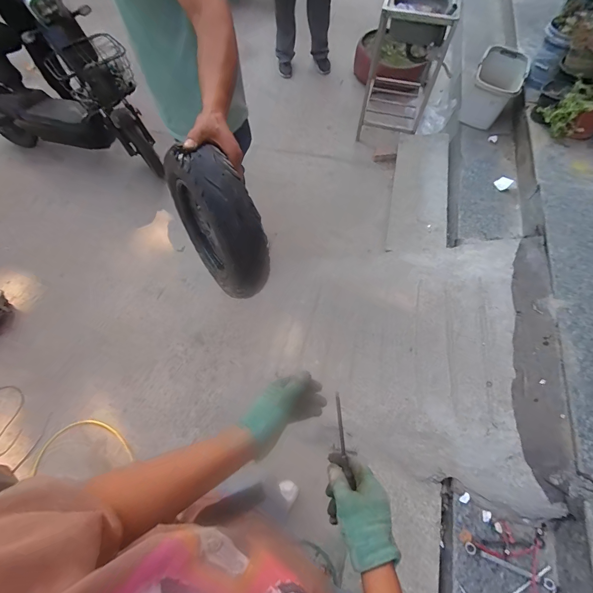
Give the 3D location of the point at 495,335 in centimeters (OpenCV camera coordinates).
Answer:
(76.1, 14.9, 120.6)

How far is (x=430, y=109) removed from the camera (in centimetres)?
212.7

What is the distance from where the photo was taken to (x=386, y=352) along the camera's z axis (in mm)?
1315

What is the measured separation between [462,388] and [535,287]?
1.625ft

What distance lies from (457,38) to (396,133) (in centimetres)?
66.7

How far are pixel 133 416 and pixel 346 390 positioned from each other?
923mm

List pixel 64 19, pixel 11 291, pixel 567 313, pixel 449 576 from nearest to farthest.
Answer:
1. pixel 449 576
2. pixel 567 313
3. pixel 64 19
4. pixel 11 291

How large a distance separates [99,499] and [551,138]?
6.654 feet

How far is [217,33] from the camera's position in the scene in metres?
0.602

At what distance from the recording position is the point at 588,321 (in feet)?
3.731

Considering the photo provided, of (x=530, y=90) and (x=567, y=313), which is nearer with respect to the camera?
(x=567, y=313)

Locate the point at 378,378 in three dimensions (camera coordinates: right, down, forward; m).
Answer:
(0.333, 0.335, 1.287)

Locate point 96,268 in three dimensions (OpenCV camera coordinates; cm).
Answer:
(-105.3, -14.5, 166.1)

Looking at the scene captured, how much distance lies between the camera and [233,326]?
5.188ft

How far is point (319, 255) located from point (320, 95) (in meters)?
1.321

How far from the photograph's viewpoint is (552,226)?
4.352 feet

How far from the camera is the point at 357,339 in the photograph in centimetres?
137.3

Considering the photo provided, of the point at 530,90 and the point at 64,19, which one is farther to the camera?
the point at 530,90

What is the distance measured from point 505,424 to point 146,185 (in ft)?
7.081

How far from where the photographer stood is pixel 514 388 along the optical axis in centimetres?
112.1

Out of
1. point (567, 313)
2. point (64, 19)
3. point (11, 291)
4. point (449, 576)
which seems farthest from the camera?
point (11, 291)

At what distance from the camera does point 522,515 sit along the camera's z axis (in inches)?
39.53
